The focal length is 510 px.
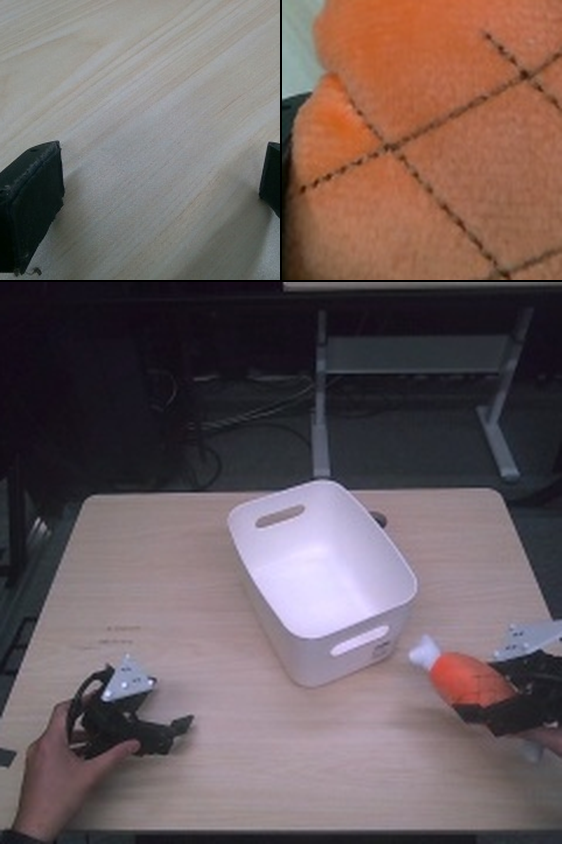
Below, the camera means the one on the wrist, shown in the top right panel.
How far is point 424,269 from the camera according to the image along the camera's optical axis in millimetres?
67

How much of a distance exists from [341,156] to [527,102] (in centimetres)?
2.6

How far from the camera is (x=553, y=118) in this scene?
6.6 cm

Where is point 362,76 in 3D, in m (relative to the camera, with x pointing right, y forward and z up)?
(-0.008, 0.070, 0.009)

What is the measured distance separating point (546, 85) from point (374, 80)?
0.023m

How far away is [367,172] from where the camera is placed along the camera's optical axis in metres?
0.069

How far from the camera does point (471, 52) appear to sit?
66mm

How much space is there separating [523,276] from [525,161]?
14 millimetres

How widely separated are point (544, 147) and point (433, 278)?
0.86 inches

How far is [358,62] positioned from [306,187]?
19 millimetres

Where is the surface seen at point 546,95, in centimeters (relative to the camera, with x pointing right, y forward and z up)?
(1.6, 6.5, 0.6)

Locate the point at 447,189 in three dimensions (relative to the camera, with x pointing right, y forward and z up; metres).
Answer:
(0.003, 0.067, -0.006)

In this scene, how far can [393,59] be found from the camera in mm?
68

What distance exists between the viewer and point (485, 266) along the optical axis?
67 mm

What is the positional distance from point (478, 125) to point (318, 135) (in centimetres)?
2.3

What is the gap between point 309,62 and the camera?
0.615ft

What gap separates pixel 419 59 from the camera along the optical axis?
6.7cm

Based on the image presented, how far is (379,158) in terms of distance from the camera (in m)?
0.069
